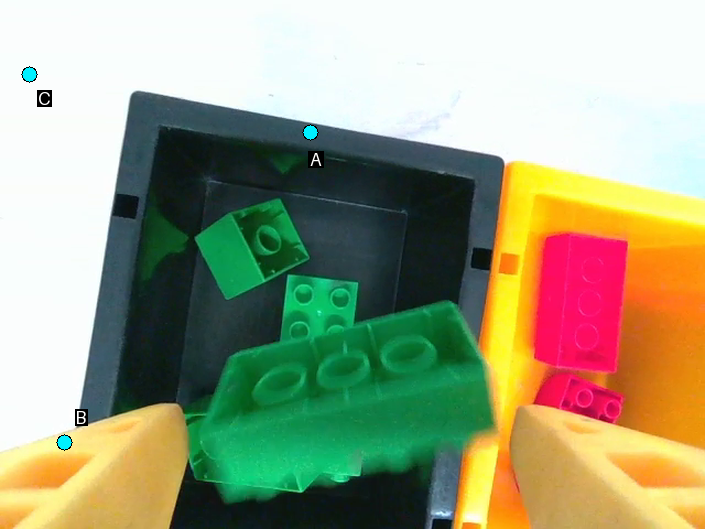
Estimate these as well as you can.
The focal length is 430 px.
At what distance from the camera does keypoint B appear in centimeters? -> I'd say 7.2 cm.
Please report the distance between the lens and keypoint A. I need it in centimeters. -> I'd say 13.6 cm.
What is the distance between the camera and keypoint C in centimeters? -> 19.6 cm.
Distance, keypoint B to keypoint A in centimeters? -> My estimate is 10.3 cm.
